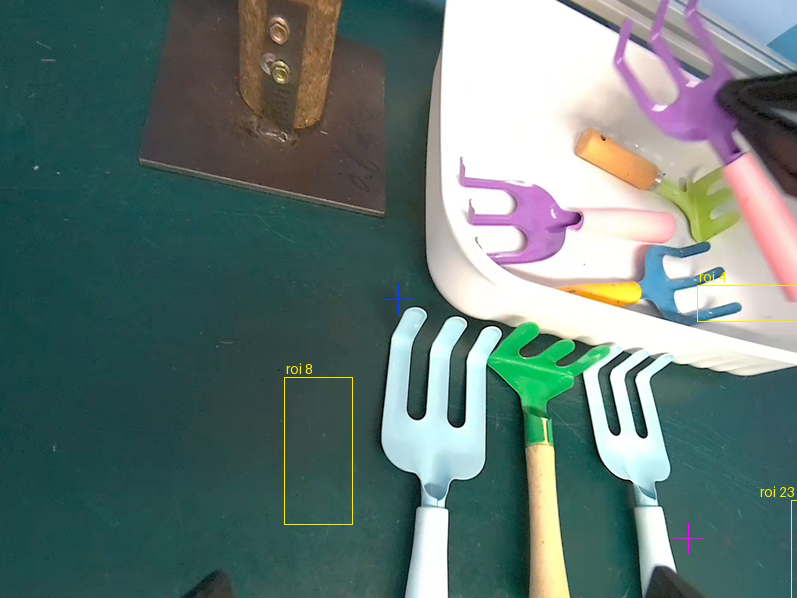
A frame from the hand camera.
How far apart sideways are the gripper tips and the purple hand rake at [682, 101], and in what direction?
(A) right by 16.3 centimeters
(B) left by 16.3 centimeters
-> A
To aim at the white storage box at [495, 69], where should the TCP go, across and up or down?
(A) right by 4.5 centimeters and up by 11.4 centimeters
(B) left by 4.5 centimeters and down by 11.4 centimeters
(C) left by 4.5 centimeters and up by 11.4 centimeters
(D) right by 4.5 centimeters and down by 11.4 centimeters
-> A
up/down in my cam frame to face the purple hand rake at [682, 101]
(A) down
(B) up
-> B
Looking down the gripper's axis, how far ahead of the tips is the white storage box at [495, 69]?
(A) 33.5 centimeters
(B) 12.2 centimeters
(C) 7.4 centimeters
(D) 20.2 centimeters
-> A
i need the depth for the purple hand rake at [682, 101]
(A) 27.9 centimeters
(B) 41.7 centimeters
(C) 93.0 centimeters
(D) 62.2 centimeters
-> A
